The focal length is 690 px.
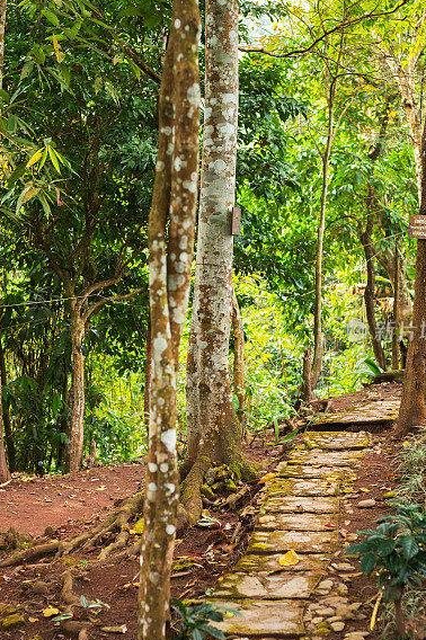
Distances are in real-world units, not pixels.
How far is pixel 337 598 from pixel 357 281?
10.1 meters

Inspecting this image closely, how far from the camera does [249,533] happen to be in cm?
374

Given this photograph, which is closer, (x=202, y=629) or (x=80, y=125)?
(x=202, y=629)

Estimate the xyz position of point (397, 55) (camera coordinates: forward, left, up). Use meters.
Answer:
(10.22, -2.72, 3.89)

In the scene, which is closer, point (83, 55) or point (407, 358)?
point (407, 358)

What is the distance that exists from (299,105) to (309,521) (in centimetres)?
578

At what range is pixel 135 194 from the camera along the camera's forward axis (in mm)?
7598

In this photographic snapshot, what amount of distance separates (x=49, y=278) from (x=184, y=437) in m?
2.63

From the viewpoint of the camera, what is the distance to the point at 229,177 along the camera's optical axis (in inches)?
177

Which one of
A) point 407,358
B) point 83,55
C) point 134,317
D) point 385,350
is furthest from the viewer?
point 385,350

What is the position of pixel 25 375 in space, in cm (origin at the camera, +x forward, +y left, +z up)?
(887, 240, -71)

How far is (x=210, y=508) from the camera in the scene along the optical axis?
163 inches

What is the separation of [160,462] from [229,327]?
8.03 ft

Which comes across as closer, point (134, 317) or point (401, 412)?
point (401, 412)

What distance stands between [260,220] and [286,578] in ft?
20.7

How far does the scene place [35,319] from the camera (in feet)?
27.2

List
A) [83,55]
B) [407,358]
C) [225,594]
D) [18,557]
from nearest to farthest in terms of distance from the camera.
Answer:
[225,594] → [18,557] → [407,358] → [83,55]

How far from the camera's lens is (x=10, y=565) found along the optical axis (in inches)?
158

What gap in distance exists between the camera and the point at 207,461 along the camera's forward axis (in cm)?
444

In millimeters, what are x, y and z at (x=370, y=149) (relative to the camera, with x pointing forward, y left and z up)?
(10941, -2485, 2695)

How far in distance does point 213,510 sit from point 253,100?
5.14m

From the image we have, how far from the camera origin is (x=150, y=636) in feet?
6.87

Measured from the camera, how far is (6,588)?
3.60m
